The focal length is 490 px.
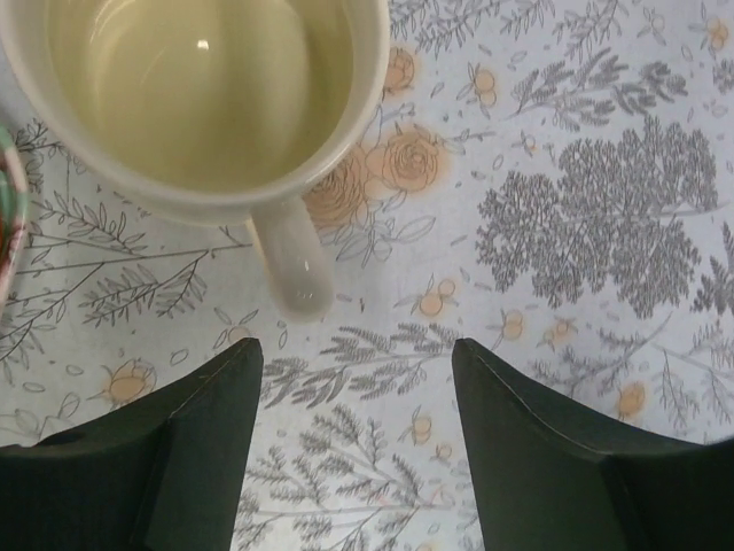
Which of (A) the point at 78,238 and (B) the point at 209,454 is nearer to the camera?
(B) the point at 209,454

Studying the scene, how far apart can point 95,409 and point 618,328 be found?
10.21 inches

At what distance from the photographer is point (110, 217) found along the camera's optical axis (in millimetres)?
191

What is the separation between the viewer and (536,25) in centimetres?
23.3

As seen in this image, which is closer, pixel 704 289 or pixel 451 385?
pixel 451 385

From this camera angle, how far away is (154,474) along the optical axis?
0.073m

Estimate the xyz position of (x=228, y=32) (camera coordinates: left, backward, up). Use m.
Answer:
(0.054, -0.192, 0.095)

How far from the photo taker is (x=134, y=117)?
0.187 metres

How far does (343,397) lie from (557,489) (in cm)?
16.5

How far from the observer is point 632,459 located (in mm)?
51

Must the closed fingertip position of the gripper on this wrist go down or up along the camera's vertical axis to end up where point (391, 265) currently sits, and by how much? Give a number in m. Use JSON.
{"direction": "up", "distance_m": 0.025}

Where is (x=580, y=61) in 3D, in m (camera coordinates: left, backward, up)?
(-0.106, -0.243, 0.106)

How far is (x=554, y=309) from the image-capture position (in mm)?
256

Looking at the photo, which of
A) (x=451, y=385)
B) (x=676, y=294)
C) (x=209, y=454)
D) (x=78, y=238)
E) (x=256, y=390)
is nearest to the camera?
(x=209, y=454)

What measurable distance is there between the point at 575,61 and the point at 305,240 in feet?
0.600

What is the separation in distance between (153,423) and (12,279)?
0.407ft

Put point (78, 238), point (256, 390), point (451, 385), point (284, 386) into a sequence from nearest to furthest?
1. point (256, 390)
2. point (78, 238)
3. point (284, 386)
4. point (451, 385)

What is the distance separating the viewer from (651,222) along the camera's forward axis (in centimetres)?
26.7

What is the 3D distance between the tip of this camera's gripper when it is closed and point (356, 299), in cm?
7.5

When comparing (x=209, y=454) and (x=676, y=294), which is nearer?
(x=209, y=454)

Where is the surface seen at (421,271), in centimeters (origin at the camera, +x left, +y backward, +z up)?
(-2.5, -23.1, 0.2)

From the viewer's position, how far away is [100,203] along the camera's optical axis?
19.0 centimetres

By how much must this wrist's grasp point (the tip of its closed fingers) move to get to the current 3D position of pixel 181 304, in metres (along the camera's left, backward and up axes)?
(0.074, -0.053, 0.008)

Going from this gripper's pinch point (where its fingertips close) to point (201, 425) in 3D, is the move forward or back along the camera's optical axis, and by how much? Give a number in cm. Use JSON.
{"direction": "back", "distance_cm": 5.5}

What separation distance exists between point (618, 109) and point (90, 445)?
10.72 inches

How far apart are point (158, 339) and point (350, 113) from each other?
0.418 ft

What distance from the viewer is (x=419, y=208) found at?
0.227 metres
